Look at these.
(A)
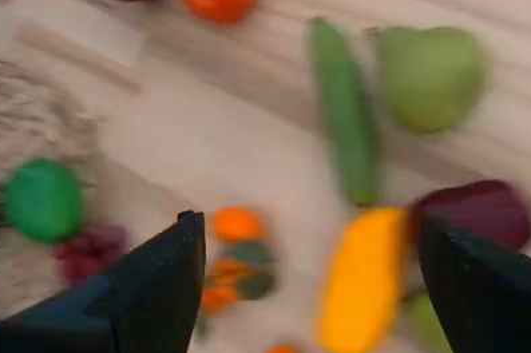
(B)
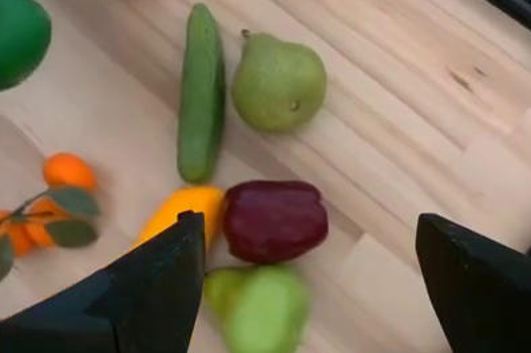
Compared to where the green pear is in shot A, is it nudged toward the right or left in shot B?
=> Left
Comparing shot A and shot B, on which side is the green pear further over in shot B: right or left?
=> Left
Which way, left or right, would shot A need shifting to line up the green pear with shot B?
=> Left
